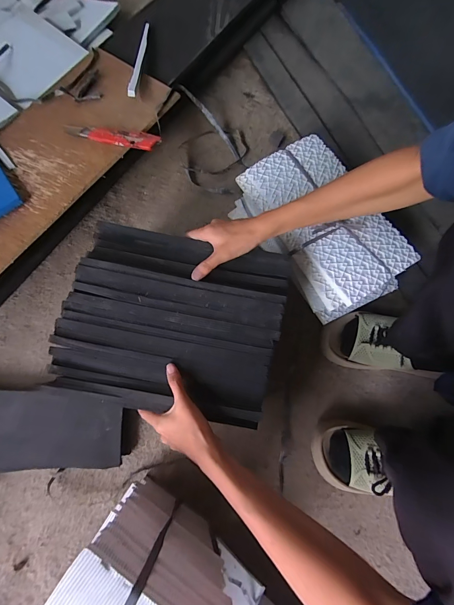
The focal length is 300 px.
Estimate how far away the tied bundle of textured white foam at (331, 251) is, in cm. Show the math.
Endpoints: (259, 161), (376, 299)
Actual size ≈ 32.8 cm
Apparent size = √((376 − 259)² + (299 − 161)²) = 181 px
Distance = focal length × actual size / apparent size = 300 × 32.8 / 181 = 54.4 cm
